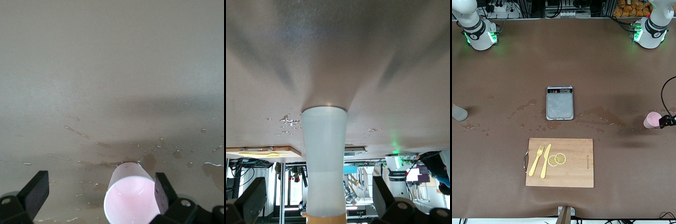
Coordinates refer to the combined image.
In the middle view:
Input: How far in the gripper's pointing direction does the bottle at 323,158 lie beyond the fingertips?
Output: Approx. 71 mm.
